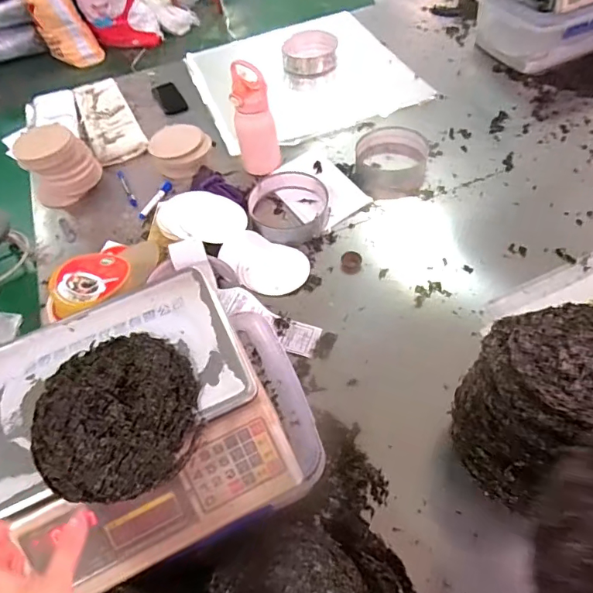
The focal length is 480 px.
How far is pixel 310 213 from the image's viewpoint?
1.100 m

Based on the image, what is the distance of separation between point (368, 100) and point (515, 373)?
3.467ft

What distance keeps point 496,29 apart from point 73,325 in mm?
1419

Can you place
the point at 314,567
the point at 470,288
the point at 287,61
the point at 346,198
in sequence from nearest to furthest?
the point at 314,567 → the point at 470,288 → the point at 346,198 → the point at 287,61

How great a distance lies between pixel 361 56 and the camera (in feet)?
4.827

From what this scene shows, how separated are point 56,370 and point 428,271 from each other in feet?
2.291

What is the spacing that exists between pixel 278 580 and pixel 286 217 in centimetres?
75.2

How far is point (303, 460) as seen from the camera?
0.613m

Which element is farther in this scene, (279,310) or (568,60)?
(568,60)

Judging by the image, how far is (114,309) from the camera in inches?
24.28

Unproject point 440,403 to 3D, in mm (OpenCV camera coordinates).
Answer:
(246, 182, 811)

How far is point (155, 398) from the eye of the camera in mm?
534

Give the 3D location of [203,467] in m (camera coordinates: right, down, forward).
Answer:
(-0.107, 0.197, 0.546)

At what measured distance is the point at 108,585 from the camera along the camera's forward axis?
52.4 centimetres

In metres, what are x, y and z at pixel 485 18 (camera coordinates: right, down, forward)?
(0.557, -0.816, 1.402)

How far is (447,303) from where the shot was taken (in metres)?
0.927

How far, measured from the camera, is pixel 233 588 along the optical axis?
1.869 ft

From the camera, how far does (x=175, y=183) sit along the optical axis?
1.183 metres

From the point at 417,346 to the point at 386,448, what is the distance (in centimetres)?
20.2

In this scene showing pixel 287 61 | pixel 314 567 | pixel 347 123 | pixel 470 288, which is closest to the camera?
pixel 314 567

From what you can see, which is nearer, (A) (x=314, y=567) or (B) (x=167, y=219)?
(A) (x=314, y=567)

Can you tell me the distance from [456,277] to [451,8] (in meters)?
1.187

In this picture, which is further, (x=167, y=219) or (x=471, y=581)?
(x=167, y=219)
